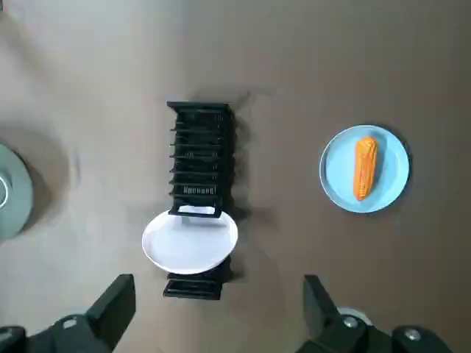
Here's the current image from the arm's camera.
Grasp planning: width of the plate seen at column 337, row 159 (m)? About 0.184 m.
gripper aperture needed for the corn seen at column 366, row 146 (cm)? About 3.7 cm.
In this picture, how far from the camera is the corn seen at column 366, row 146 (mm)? About 567 mm.
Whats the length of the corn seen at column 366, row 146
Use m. About 0.130 m.
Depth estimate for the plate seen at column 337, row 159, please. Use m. About 0.614 m.
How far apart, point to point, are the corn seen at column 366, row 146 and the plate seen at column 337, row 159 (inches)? About 2.7 in.
